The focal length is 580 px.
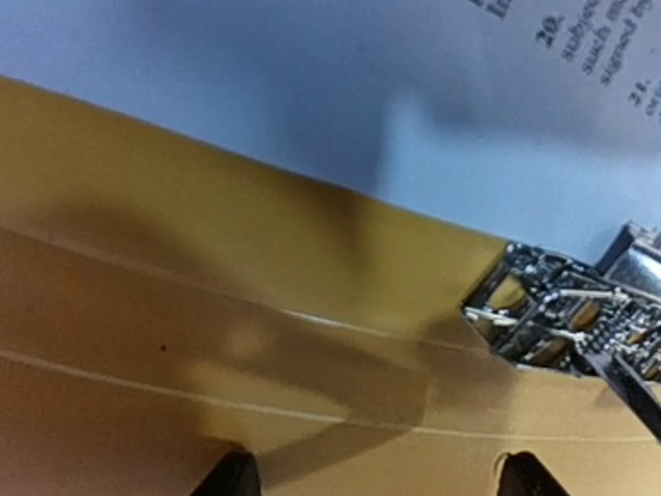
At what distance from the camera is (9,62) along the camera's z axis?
0.049 metres

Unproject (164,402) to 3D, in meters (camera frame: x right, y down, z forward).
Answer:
(-0.024, 0.022, 0.079)

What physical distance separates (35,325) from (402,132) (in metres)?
0.051

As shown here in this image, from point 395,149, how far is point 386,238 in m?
0.015

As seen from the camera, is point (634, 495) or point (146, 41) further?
point (634, 495)

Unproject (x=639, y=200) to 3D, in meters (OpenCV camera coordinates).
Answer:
(0.052, -0.007, 0.089)

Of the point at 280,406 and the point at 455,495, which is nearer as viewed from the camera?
the point at 280,406

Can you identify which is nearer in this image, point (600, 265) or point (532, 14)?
point (532, 14)

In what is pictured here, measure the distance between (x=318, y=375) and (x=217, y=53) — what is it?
0.050 m

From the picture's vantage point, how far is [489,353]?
9.8 cm

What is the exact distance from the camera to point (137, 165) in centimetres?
6.1

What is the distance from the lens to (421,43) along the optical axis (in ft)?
0.204

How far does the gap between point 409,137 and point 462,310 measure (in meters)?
0.034

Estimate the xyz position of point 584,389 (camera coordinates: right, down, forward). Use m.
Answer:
(0.056, 0.032, 0.119)

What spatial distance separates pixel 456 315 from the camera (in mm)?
91

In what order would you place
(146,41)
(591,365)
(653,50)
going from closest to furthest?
(146,41), (653,50), (591,365)

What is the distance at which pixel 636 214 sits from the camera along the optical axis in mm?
91

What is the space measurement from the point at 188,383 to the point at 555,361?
6.9 cm

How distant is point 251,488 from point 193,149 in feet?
0.197

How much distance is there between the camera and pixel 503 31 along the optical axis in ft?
0.213

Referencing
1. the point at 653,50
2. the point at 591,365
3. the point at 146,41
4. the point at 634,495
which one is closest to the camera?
the point at 146,41

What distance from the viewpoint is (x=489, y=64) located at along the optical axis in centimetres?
6.6

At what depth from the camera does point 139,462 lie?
83 millimetres
